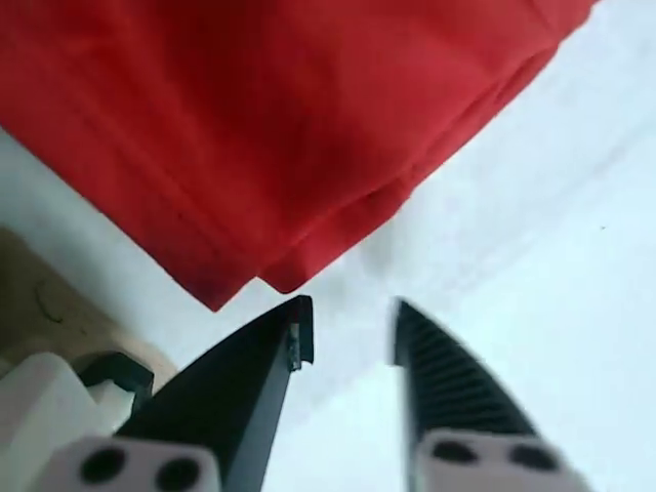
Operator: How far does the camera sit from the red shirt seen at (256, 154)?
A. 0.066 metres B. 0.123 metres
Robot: B. 0.123 metres
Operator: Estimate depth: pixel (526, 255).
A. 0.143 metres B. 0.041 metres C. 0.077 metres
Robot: A. 0.143 metres
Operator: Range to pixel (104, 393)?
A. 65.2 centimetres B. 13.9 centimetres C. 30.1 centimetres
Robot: B. 13.9 centimetres
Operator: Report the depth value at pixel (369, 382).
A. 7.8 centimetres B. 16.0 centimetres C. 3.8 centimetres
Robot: B. 16.0 centimetres
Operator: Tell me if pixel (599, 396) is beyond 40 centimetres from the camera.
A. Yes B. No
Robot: B. No
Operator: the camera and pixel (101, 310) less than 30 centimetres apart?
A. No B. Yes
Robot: B. Yes
